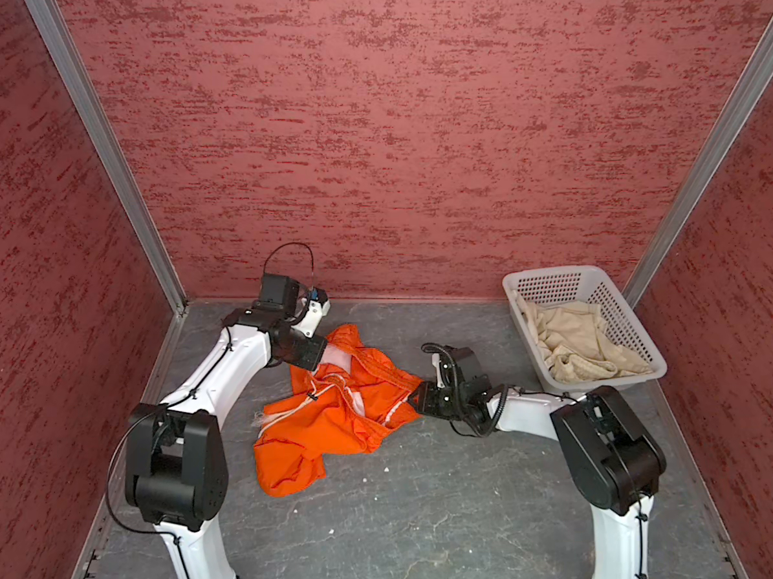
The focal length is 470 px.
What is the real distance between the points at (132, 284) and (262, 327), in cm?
57.4
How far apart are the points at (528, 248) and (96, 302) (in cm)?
95.9
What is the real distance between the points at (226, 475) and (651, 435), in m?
0.512
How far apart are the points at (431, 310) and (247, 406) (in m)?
0.524
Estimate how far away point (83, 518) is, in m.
0.892
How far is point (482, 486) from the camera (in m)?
0.916
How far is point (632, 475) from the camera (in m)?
0.545
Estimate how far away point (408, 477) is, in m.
0.930
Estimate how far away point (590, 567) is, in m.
0.828
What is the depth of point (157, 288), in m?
1.179
